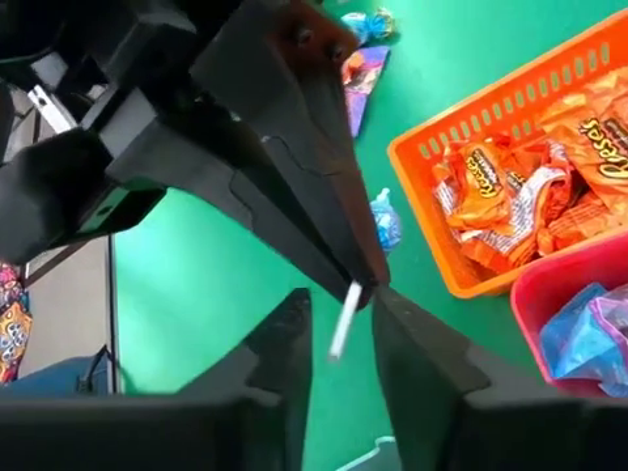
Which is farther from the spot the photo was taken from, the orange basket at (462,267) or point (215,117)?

orange basket at (462,267)

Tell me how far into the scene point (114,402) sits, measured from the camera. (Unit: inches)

1.4

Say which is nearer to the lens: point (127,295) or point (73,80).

point (73,80)

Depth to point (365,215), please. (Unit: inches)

4.8

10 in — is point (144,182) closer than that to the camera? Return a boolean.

True

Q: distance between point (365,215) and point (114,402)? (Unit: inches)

3.8

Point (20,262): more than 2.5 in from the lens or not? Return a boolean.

True

